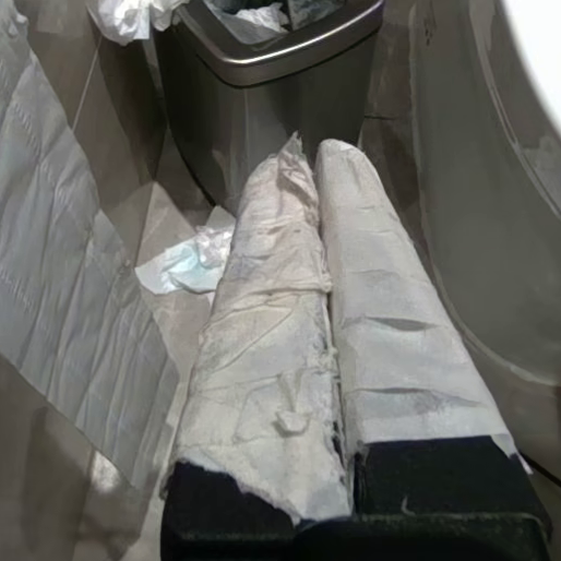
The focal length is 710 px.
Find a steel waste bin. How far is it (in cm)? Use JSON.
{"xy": [263, 69], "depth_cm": 62.2}
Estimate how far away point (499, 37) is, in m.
0.471
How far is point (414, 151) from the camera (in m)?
0.974
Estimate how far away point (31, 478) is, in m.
0.566
